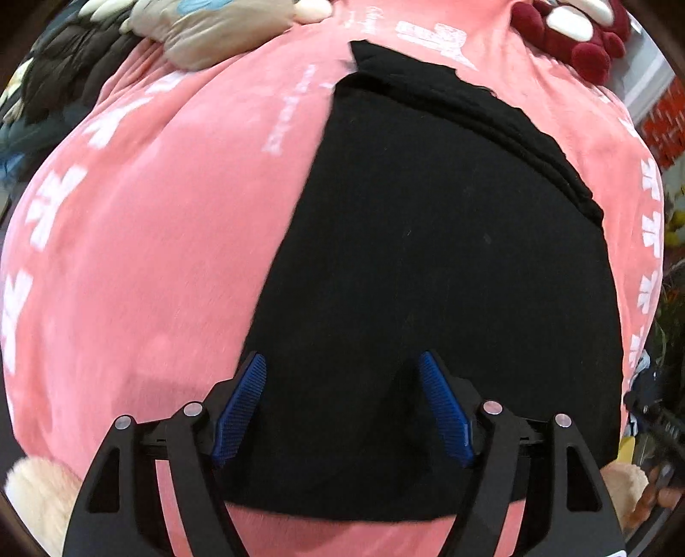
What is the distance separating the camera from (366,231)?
146 mm

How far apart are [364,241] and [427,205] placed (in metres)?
0.055

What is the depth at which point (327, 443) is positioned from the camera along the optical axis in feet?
0.357

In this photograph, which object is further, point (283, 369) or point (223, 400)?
point (283, 369)

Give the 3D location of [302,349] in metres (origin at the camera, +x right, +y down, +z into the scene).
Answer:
(-0.020, 0.029, 0.121)

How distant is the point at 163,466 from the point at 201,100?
357mm

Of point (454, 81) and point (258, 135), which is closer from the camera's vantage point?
point (258, 135)

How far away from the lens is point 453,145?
0.196 m

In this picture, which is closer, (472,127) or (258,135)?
(258,135)

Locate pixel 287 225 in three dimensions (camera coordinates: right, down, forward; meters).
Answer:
(-0.034, -0.037, 0.153)

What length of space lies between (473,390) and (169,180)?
0.237m

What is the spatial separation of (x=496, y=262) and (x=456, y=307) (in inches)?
2.06

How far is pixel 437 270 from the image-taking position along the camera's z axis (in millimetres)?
147

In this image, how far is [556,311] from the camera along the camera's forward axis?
16.2 cm

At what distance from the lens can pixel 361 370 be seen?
0.400ft

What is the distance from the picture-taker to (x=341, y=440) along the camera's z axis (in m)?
0.110

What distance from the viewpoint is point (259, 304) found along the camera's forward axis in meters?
0.125

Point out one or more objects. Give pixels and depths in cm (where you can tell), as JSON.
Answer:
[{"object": "pink blanket", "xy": [150, 256], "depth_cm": 14.1}, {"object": "dark red plush", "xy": [574, 38]}, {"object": "black garment", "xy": [428, 266], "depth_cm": 14.7}, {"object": "beige cushion", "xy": [213, 34]}]
